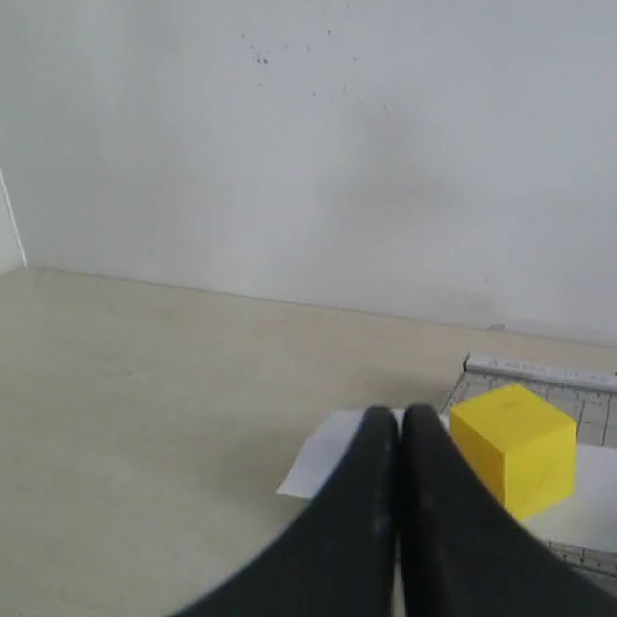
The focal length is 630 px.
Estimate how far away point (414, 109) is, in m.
0.686
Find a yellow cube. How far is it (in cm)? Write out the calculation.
Location: (514, 437)
Endpoints: (490, 391), (557, 502)
Size in the image = sqrt((557 - 490)^2 + (502 - 391)^2) = 130 px
Real size: about 8.5 cm
Distance from the camera = focal length * real size / size in the image = 630 * 8.5 / 130 = 41.2 cm
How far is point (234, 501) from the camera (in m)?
0.511
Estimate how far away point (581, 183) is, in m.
0.644
